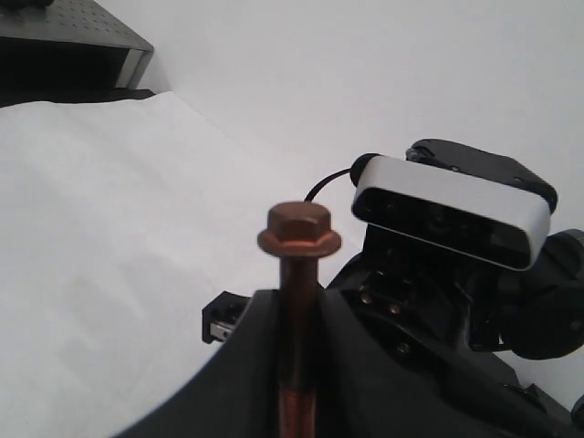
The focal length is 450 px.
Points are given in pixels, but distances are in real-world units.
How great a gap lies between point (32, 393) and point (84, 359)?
0.137 feet

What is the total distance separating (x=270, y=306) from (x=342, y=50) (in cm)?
65.9

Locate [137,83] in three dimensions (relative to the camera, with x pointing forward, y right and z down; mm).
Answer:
(828, -284, -213)

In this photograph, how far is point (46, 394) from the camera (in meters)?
0.28

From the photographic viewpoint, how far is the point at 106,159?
527 mm

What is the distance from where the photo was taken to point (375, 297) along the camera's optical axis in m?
0.19

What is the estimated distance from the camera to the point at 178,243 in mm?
480

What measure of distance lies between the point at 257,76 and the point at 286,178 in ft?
0.59

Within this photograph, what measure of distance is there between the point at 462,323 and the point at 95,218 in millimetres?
351

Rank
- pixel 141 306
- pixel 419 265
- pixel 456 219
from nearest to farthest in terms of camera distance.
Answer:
pixel 456 219, pixel 419 265, pixel 141 306

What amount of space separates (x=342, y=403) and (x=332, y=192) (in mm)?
708

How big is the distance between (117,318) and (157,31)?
0.59m

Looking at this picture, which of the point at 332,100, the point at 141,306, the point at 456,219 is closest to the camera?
the point at 456,219

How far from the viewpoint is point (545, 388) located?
73.0 centimetres

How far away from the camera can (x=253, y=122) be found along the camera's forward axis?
786 millimetres

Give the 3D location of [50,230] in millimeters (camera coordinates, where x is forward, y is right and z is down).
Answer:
(388, -207, 26)

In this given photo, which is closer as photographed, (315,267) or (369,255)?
(315,267)

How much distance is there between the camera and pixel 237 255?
0.53m

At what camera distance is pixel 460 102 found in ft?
2.21

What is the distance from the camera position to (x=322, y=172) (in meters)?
0.77

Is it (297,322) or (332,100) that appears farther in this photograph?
(332,100)

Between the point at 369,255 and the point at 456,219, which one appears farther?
the point at 369,255

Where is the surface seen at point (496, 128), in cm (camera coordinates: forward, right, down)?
(66.7, 30.0, -10.5)
